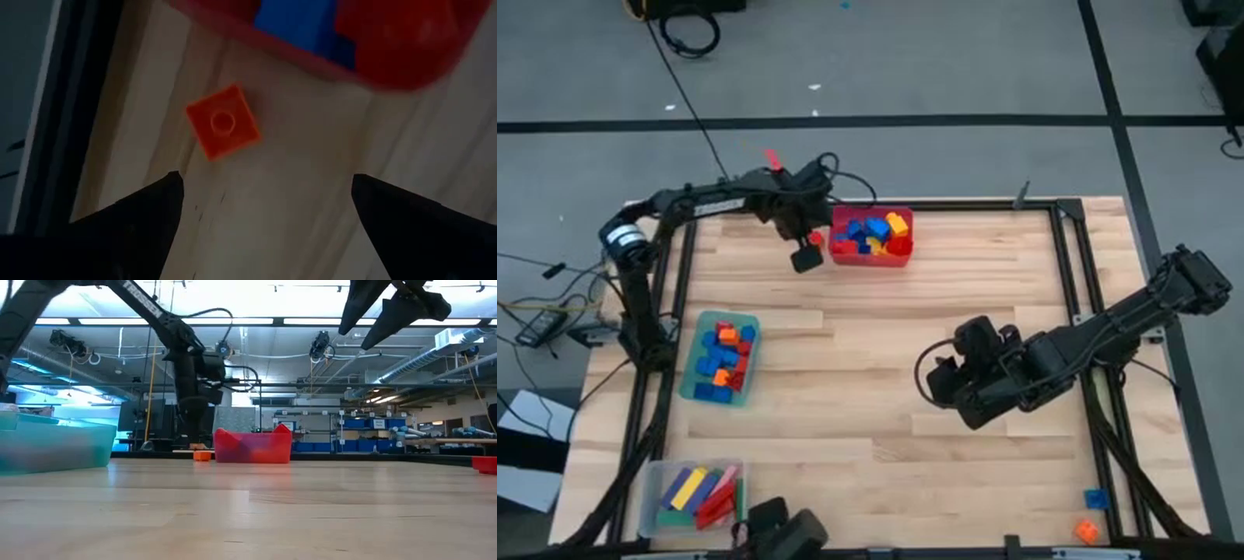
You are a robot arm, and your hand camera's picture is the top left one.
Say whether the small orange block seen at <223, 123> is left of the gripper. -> yes
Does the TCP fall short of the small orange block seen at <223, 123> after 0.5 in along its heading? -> yes
